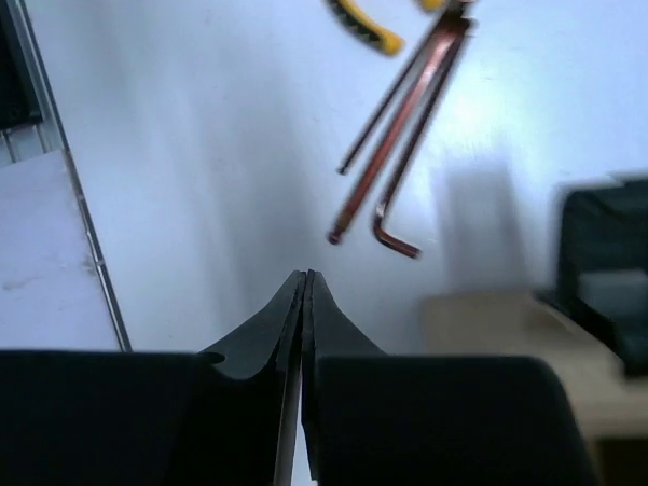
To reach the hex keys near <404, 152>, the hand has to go right.
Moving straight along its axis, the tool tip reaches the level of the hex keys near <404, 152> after 15 centimeters.
